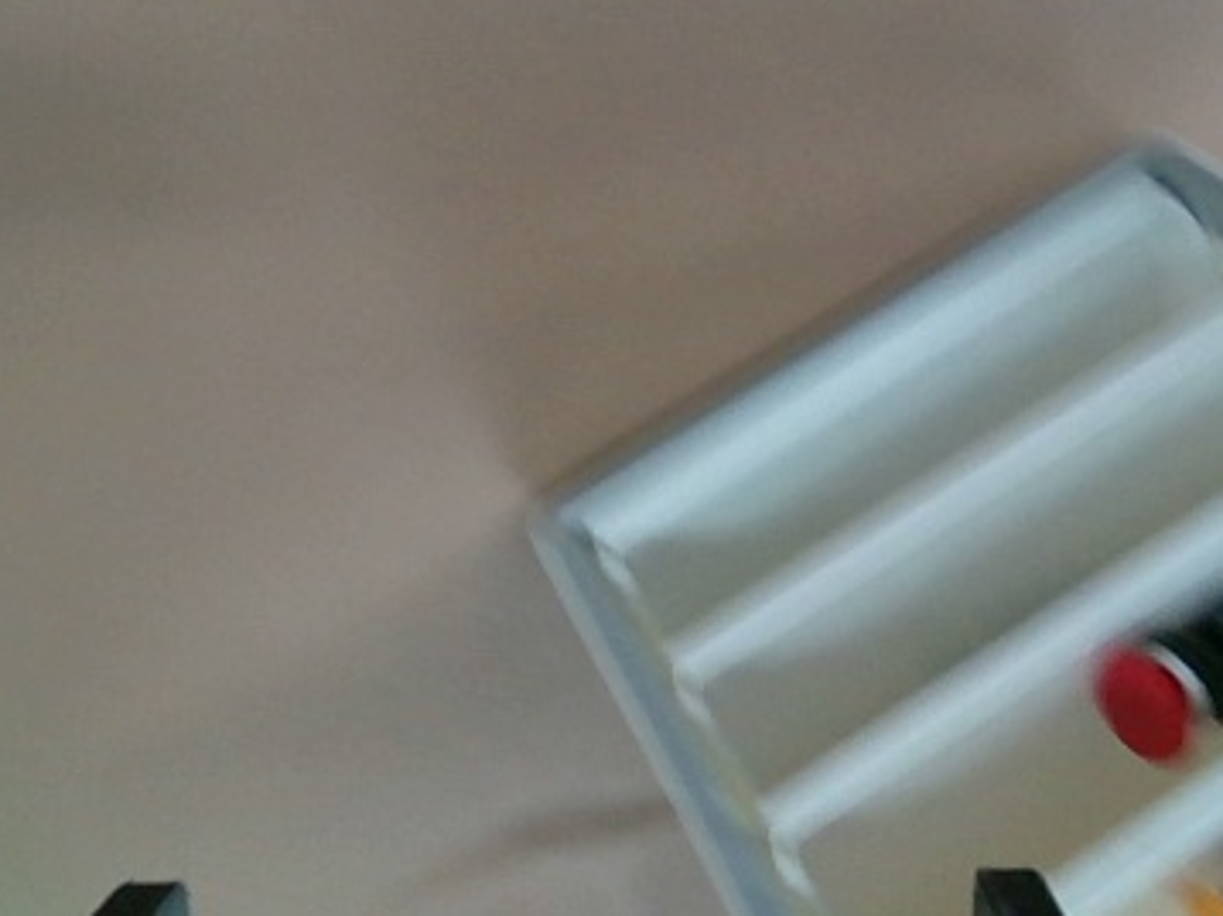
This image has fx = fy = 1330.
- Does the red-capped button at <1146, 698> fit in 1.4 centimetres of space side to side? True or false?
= False
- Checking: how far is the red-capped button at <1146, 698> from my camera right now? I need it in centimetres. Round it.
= 41
